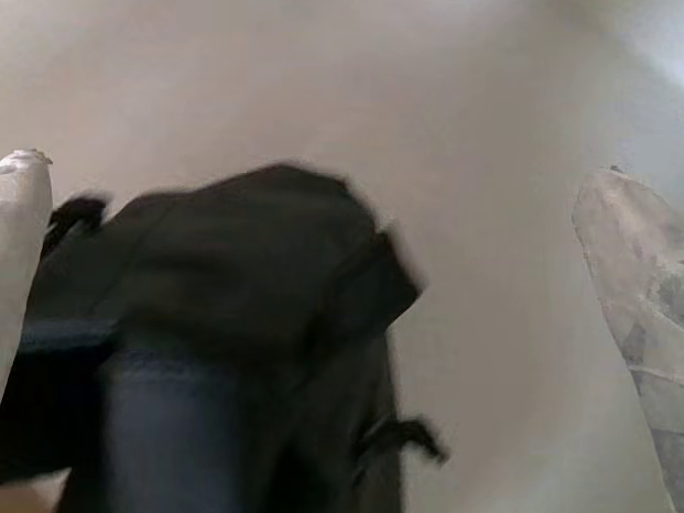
### Say the depth of the surface at x=322, y=80. Report lengths in centimeters.
around 53.9 centimetres

### what depth is the surface at x=170, y=79 at
Report lengths in centimeters.
around 52.8 centimetres

### camera to the surface at x=444, y=30 distance pls
Report lengths in centimeters.
around 55.1 centimetres

### Distance of the surface at x=194, y=2 from the lens? Report lengths in centimeters.
around 55.3 centimetres

### Not the pixel distance, the real one: how far is the surface at x=170, y=79 from the surface at x=300, y=21? Report lengths in centimeters.
around 11.5 centimetres

### depth from camera for the surface at x=246, y=8
Report lengths in centimeters.
around 55.8 centimetres

